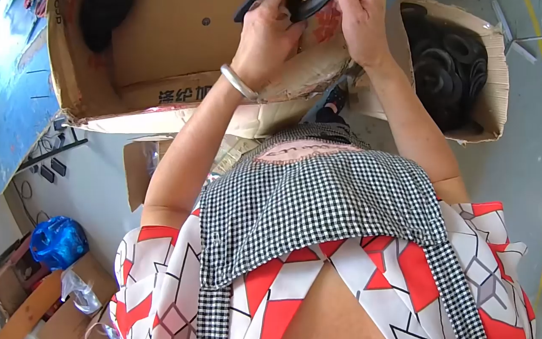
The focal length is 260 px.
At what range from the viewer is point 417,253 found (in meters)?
0.162

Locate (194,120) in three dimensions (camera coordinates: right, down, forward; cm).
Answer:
(-9.3, -6.0, 30.6)

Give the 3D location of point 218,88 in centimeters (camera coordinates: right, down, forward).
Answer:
(-6.2, -9.4, 29.1)

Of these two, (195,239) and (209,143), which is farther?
(209,143)

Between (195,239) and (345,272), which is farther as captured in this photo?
(195,239)

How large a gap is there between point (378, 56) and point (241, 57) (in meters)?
0.150

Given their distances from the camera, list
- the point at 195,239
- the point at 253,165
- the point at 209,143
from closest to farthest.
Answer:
the point at 195,239
the point at 253,165
the point at 209,143

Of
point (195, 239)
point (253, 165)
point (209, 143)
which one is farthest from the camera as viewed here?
point (209, 143)

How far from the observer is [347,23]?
23.4cm

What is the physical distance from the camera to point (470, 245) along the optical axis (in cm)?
15.4

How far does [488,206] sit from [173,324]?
32.7 centimetres

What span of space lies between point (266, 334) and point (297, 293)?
0.118 ft

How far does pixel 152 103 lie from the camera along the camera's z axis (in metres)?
0.552

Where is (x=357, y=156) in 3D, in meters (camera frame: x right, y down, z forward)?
(0.078, -0.013, 0.229)

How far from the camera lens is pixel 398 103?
0.280 m

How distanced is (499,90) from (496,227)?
668 millimetres

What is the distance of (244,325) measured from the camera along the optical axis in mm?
153

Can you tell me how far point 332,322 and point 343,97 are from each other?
3.824ft

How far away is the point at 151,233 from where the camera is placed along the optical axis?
248 millimetres

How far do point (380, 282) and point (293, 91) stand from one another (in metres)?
0.310

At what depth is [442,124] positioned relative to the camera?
0.684 meters

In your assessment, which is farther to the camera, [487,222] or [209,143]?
[209,143]

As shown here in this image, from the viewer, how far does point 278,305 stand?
0.158 m
